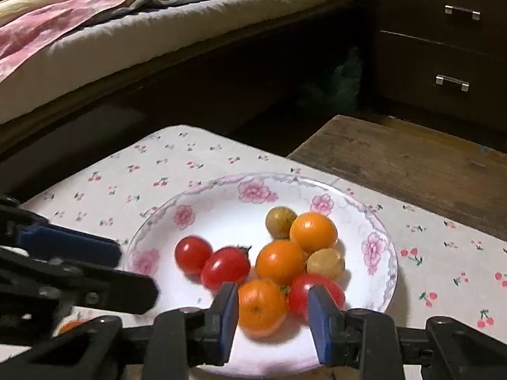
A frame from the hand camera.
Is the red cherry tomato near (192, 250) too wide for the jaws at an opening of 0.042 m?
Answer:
no
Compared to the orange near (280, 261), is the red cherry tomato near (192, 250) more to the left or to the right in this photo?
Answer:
left
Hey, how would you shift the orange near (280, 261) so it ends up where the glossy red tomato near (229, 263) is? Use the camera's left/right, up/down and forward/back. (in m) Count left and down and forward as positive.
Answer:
(+0.033, +0.002, +0.003)
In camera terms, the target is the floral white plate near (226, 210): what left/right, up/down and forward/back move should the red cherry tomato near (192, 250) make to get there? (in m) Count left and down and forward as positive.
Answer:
(-0.017, -0.026, +0.053)
